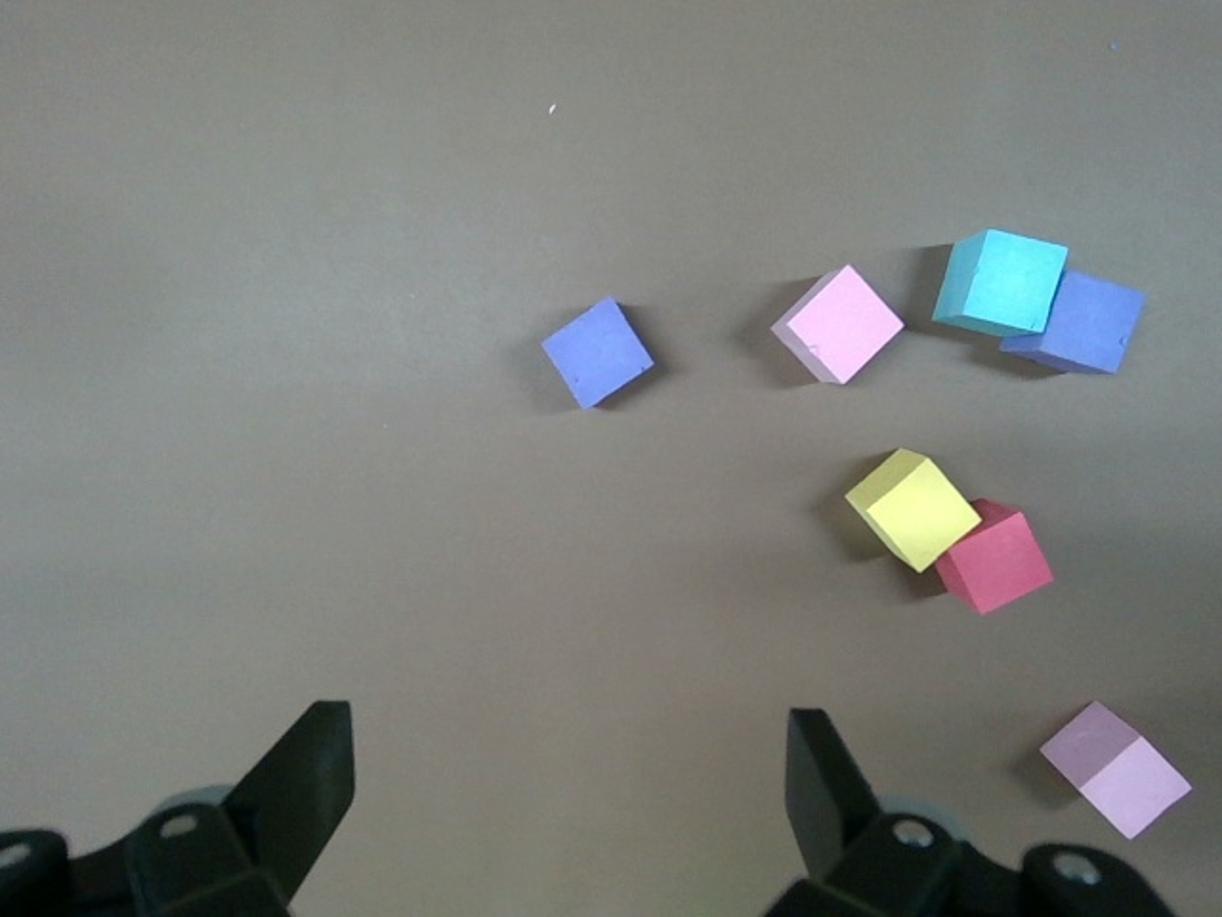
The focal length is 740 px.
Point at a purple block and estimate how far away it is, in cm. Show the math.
Location: (1096, 314)
Edge pixels: (1058, 367), (1087, 276)
Apparent span = sqrt((1087 - 1058)^2 + (367 - 276)^2) = 96 px
Actual span: about 6.6 cm
Depth = focal length * actual span / apparent span = 740 * 6.6 / 96 = 50.9 cm
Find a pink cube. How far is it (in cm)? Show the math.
Location: (1100, 753)
Edge pixels: (1087, 796), (1145, 738)
Apparent span = sqrt((1145 - 1087)^2 + (796 - 738)^2) = 82 px
Actual span: about 6.2 cm
Depth = focal length * actual span / apparent span = 740 * 6.2 / 82 = 56.0 cm
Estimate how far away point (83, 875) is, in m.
0.101
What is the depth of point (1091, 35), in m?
0.552
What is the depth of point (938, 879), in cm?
9.6
